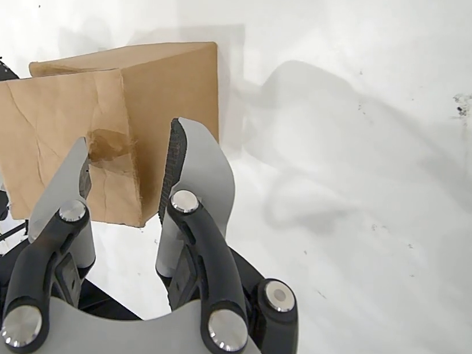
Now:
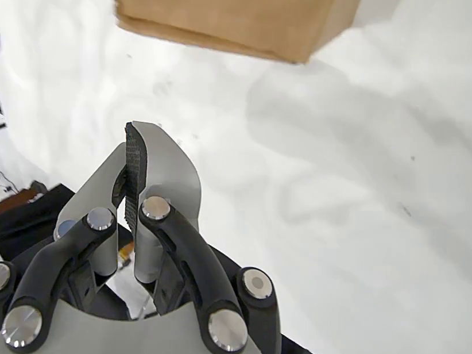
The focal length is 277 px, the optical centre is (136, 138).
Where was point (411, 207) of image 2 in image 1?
[323, 289]
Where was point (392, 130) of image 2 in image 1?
[285, 230]
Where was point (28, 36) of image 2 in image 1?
hidden
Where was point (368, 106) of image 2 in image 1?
[262, 212]
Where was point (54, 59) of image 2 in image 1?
hidden
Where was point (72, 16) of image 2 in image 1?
hidden
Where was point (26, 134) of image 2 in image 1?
hidden
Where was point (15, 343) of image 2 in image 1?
on the gripper
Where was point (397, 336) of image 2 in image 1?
out of view
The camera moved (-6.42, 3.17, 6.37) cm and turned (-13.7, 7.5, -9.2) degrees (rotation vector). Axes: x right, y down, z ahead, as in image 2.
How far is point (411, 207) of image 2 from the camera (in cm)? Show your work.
Match in image 1: (323, 289)
Lens distortion: too large to triangulate
Depth by eye ≈ 13.2 cm
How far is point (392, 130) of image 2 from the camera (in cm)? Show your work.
Match in image 1: (285, 230)
Lens distortion: too large to triangulate
Depth by eye ≈ 12.7 cm
